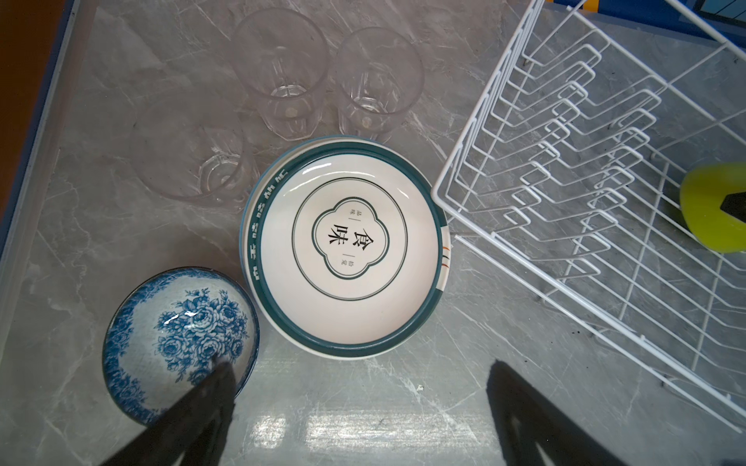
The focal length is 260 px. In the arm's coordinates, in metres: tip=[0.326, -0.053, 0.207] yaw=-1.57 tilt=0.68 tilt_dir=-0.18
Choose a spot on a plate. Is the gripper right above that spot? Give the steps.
Plate: at (345, 240)
Where the gripper would land: (336, 320)
Offset right in the picture ≈ 0.008 m
Offset up in the picture ≈ 0.073 m
Picture right, in the arm's axes = (cos(yaw), sin(yaw)) = (cos(-1.57), sin(-1.57)) = (0.001, -1.000)
Picture up, in the arm's axes = (-sin(yaw), cos(yaw)) = (1.000, 0.001)
Move = offset right * picture right + offset up * picture up = 0.008 * (0.001, -1.000) + 0.073 * (1.000, 0.001) = (0.073, -0.008) m
New position = tip + move = (0.326, -0.053) + (0.073, -0.008) = (0.399, -0.061) m
Distance to move = sqrt(0.073^2 + (-0.008)^2) = 0.073 m
Lined up (within 0.02 m)? 0.073 >= 0.02, so no
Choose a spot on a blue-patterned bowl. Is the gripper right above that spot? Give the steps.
Blue-patterned bowl: at (185, 319)
Where the gripper would land: (336, 320)
Offset right in the picture ≈ -0.145 m
Offset up in the picture ≈ 0.001 m
Picture right, in the arm's axes = (cos(yaw), sin(yaw)) = (cos(-1.57), sin(-1.57)) = (0.001, -1.000)
Picture up, in the arm's axes = (-sin(yaw), cos(yaw)) = (1.000, 0.001)
Move = offset right * picture right + offset up * picture up = -0.145 * (0.001, -1.000) + 0.001 * (1.000, 0.001) = (0.001, 0.145) m
New position = tip + move = (0.326, -0.053) + (0.001, 0.145) = (0.327, 0.092) m
Distance to move = sqrt(0.001^2 + 0.145^2) = 0.145 m
Lined up (within 0.02 m)? 0.145 >= 0.02, so no
